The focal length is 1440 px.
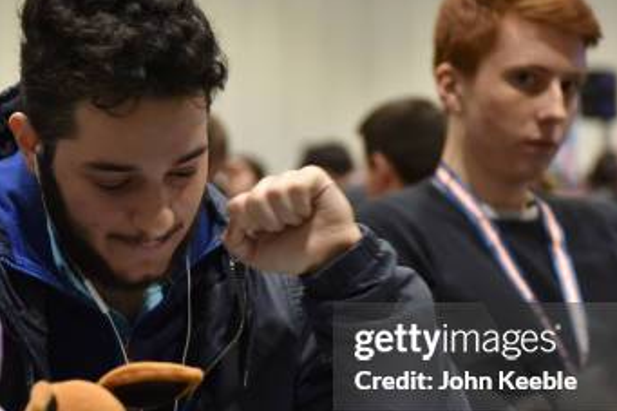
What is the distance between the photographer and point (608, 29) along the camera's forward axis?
41.9ft

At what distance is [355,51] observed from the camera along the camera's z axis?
11.9 meters

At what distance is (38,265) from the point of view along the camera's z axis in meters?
1.63

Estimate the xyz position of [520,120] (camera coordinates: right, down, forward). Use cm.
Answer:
(43, -17, 297)

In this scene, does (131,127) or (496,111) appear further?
(496,111)

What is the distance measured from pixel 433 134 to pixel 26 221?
262cm

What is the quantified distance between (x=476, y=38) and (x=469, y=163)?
0.26m

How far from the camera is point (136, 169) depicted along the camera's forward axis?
1.63 metres

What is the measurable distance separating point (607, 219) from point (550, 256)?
0.19 m

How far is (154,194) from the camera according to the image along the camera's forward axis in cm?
164

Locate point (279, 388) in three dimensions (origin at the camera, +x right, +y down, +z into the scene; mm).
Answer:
(-36, 230, 1807)

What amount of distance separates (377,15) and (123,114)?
1050cm

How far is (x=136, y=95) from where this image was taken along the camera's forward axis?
1615 millimetres

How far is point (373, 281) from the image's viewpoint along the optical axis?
173 cm

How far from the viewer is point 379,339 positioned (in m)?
1.71

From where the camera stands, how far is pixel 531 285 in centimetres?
288

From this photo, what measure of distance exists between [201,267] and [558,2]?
53.6 inches

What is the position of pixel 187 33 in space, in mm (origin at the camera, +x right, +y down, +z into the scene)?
(-139, -198, 1656)

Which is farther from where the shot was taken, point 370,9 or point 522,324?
point 370,9

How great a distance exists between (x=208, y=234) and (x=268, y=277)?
3.9 inches

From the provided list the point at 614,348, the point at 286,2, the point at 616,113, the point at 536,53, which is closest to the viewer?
the point at 614,348

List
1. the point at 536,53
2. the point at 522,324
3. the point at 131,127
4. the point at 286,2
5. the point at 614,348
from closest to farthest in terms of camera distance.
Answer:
1. the point at 614,348
2. the point at 131,127
3. the point at 522,324
4. the point at 536,53
5. the point at 286,2

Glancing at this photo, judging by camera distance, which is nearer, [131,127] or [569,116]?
[131,127]
